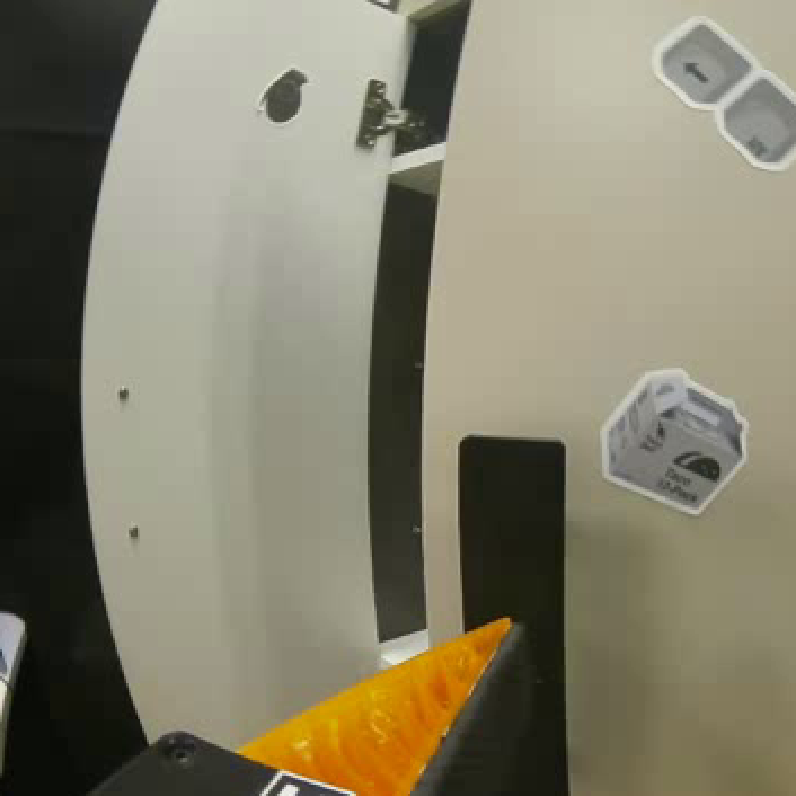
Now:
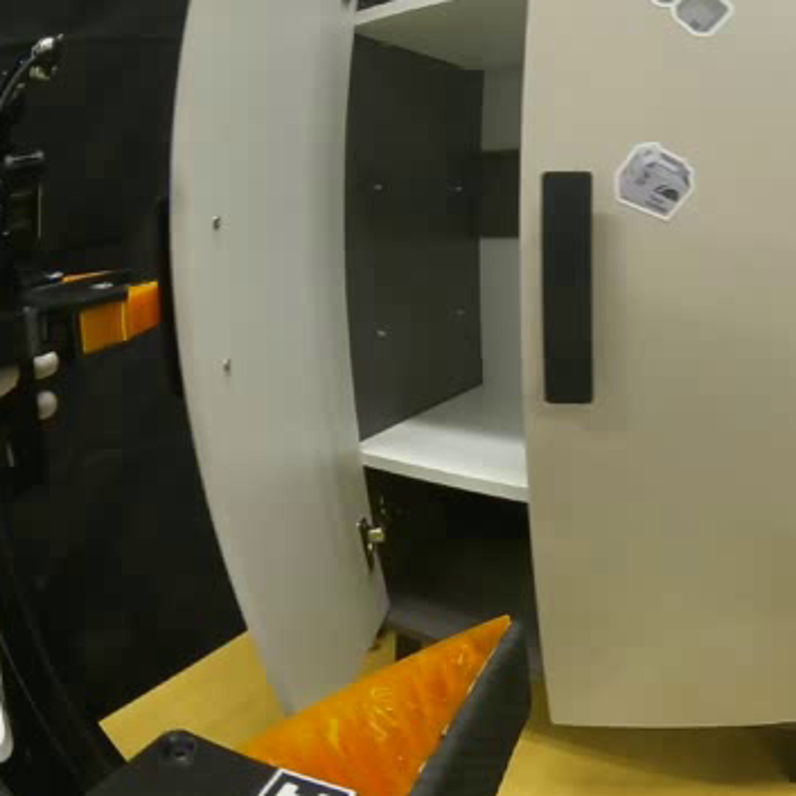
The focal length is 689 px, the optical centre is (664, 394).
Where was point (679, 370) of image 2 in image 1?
[714, 665]
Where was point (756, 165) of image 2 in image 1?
out of view
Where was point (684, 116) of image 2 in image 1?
[737, 304]
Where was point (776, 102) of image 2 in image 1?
out of view
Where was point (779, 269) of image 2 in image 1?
out of view
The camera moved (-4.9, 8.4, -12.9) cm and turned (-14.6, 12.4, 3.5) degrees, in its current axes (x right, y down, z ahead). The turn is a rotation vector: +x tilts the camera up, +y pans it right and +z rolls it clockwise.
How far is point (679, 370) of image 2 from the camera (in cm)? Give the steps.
Match in image 1: (714, 665)
Lens distortion: too large to triangulate
Estimated depth ≈ 45.8 cm
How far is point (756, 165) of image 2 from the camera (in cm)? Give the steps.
Match in image 1: out of view, so can't triangulate
Estimated depth ≈ 41.6 cm
